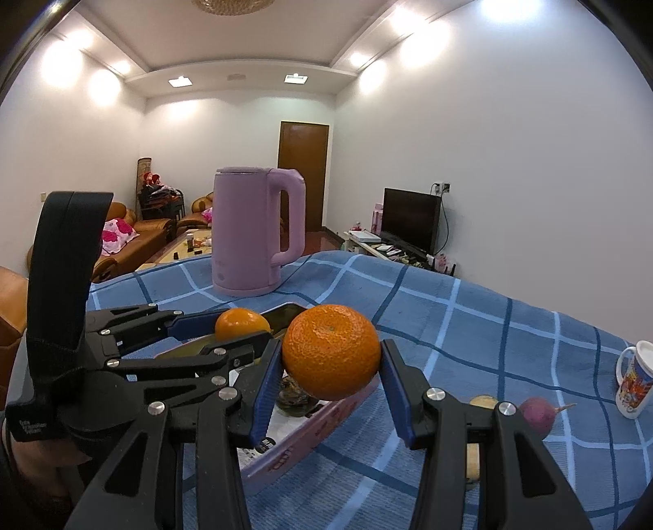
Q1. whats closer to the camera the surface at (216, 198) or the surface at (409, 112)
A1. The surface at (216, 198)

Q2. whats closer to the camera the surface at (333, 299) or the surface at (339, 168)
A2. The surface at (333, 299)

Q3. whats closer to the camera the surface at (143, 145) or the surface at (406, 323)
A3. The surface at (406, 323)

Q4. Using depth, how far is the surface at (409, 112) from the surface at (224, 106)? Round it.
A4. 3.3m

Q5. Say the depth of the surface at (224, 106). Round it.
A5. 3.3m

